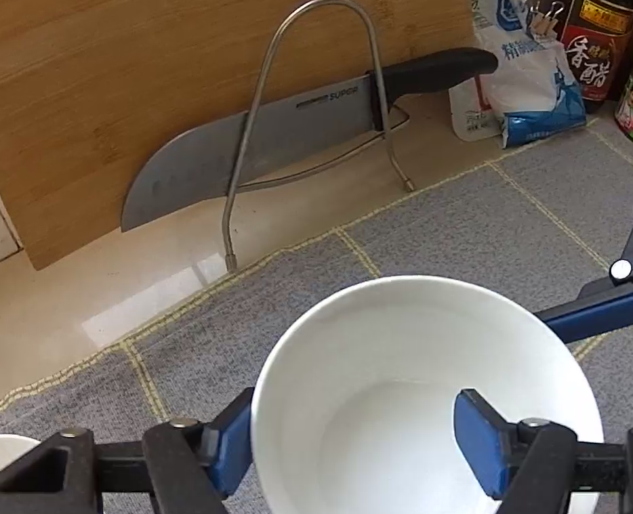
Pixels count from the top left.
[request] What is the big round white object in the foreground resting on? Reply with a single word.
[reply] Mat
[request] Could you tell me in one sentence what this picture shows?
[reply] A gripper with blue pads is positioned around a white bowl on a grey cloth with yellow stitching, with a large knife, a metal rack, a wooden board and some food packages behind it.
[request] In this picture, how far from the camera is the spot at (x=119, y=363) in centimetres? Return JSON.
[reply] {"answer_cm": 26.2}
[request] Could you estimate how far the grey mat at (x=438, y=231) is from the camera in centimetres? Return JSON.
[reply] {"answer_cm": 33.8}
[request] Is the spot at (x=192, y=89) farther from the camera than the spot at (x=42, y=1), or is it the other way around? Return JSON.
[reply] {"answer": "spot at (x=192, y=89)"}
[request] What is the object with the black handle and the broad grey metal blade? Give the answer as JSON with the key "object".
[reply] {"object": "knife"}
[request] Depth check: is the white bowl at (x=423, y=400) in front of the bamboo cutting board at (x=192, y=0) from the camera's point of view? Return JSON.
[reply] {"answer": true}
